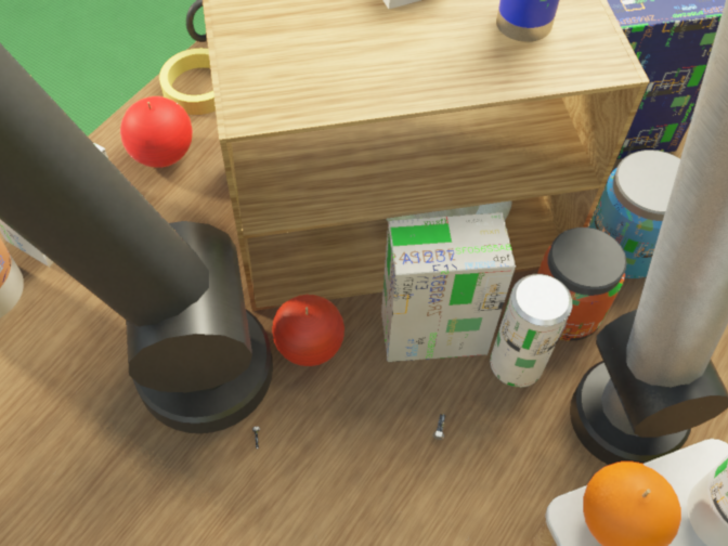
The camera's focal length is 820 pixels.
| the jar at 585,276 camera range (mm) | 781 |
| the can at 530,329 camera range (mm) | 732 |
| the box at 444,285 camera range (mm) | 726 |
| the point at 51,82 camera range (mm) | 2162 |
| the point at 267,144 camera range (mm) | 818 |
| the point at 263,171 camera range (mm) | 799 |
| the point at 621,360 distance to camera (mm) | 709 |
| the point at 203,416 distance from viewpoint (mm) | 769 |
